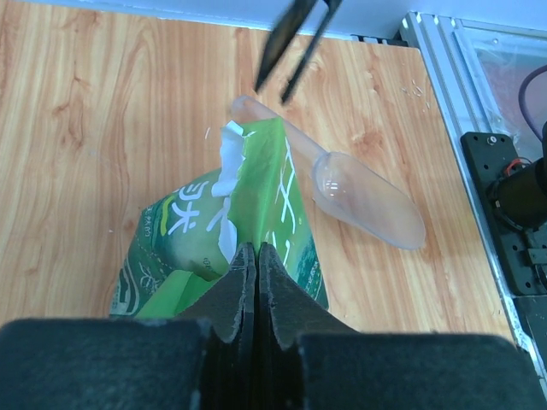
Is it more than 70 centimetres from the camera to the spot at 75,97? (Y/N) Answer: N
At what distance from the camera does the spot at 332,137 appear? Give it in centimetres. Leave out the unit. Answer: 42.2
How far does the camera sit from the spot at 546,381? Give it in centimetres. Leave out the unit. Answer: 36.0
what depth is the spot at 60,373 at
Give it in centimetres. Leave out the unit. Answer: 2.9
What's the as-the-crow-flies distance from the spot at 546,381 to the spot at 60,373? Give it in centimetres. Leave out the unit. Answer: 46.1
